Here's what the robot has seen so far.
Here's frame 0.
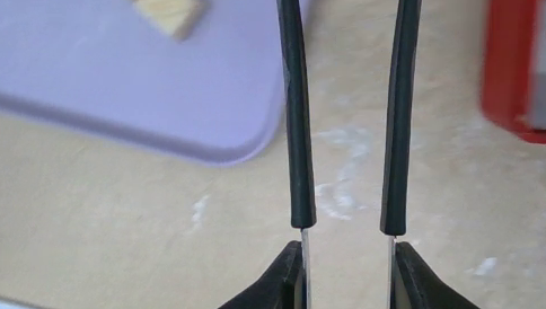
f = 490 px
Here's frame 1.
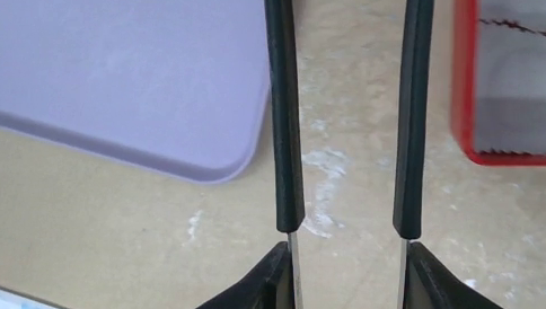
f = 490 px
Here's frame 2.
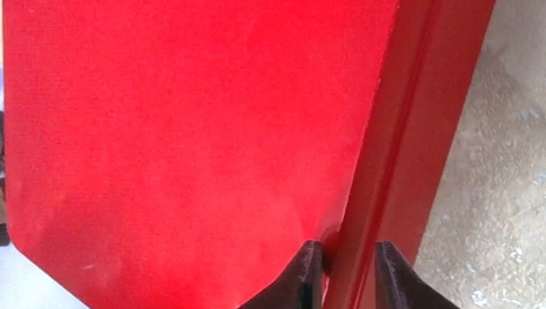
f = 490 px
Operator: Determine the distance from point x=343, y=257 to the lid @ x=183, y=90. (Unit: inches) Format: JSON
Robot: {"value_in": 3.2}
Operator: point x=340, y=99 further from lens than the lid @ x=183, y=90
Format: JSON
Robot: {"value": false}
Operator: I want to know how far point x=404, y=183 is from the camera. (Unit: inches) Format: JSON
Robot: {"value_in": 5.9}
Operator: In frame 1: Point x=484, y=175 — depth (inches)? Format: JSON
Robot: {"value_in": 11.4}
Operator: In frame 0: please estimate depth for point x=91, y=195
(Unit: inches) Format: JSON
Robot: {"value_in": 12.3}
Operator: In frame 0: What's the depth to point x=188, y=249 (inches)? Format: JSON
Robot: {"value_in": 12.4}
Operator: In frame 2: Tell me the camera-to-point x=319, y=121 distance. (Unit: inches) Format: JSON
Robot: {"value_in": 5.6}
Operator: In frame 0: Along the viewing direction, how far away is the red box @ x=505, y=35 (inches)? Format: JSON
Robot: {"value_in": 9.4}
